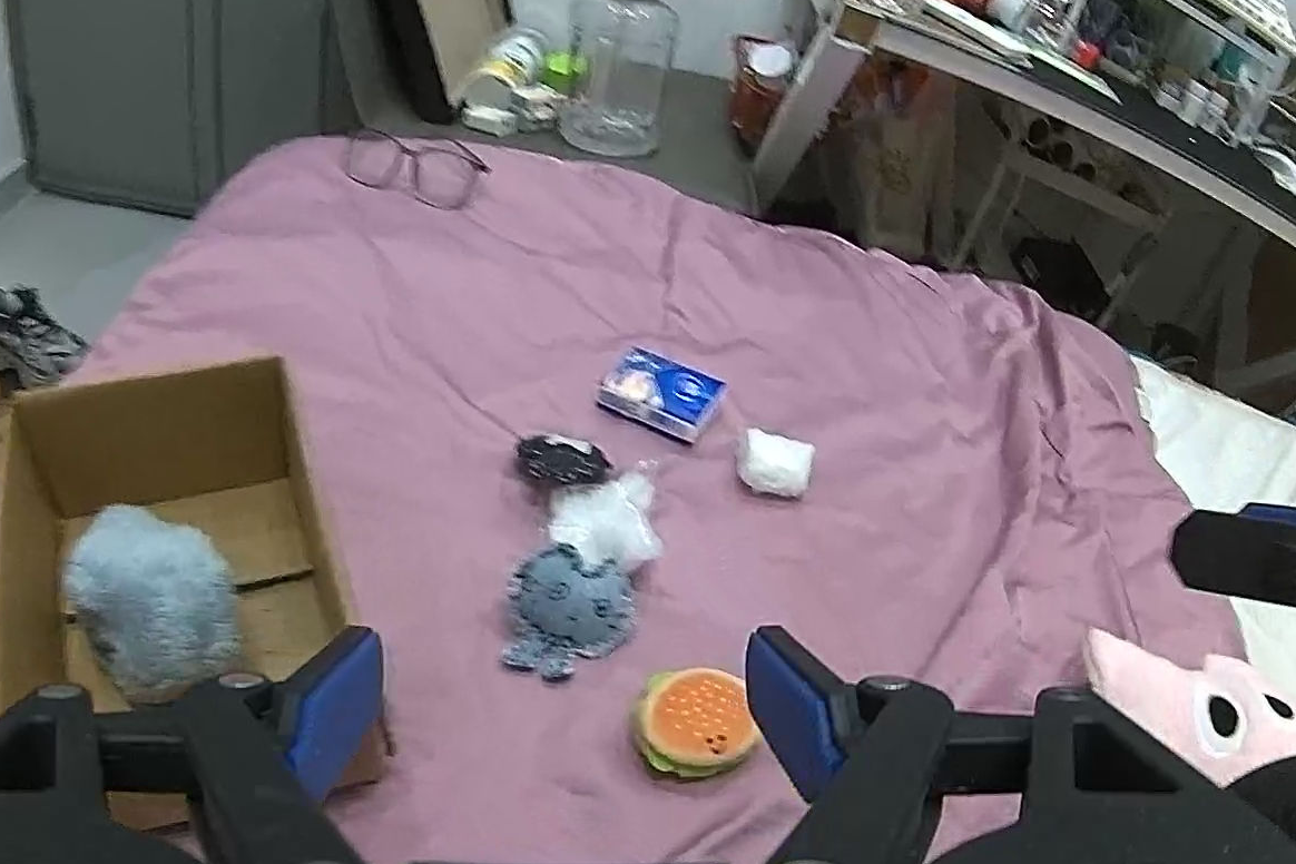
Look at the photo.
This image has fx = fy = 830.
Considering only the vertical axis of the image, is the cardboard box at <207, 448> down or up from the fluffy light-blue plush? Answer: up
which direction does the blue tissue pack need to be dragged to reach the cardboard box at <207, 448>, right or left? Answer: left
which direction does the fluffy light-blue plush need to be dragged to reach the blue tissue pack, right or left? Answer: right
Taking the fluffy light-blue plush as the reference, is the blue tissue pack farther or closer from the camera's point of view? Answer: farther
